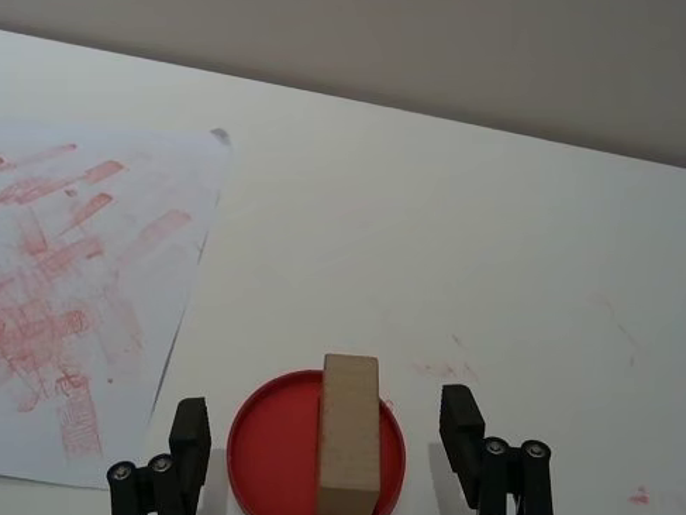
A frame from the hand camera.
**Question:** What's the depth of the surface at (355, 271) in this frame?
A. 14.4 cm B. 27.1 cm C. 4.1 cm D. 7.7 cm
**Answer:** B

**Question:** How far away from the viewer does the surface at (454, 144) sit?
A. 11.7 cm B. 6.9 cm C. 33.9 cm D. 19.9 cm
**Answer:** C

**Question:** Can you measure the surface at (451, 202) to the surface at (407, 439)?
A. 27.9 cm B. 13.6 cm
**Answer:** B

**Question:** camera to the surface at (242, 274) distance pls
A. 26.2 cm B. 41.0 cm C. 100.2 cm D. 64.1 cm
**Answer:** A

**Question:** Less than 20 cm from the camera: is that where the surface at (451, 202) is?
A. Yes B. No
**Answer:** B

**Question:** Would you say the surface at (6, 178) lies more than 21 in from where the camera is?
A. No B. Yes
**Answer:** A

